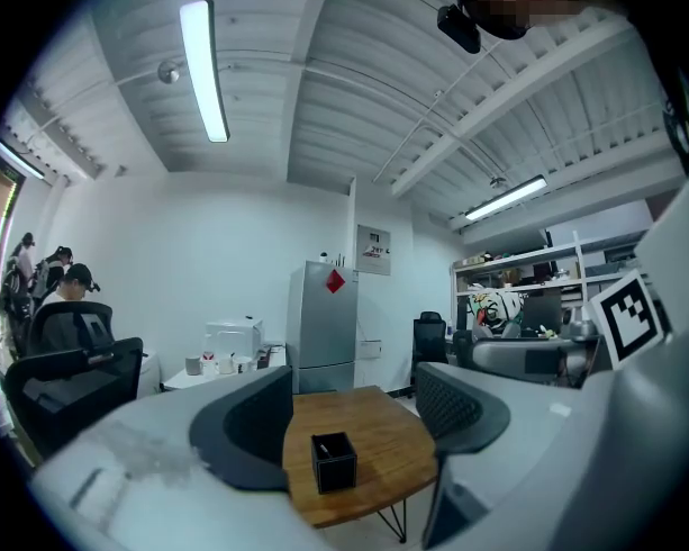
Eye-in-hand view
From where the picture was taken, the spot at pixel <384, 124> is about 1.3 m away.
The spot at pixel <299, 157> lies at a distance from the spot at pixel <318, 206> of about 0.6 m.
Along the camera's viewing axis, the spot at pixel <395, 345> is 1.8 m out.
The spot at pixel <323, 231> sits 2.0 m from the camera.
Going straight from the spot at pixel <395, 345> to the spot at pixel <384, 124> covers 2.3 m.
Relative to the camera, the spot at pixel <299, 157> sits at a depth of 1.8 m.
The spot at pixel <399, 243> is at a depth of 2.1 m.
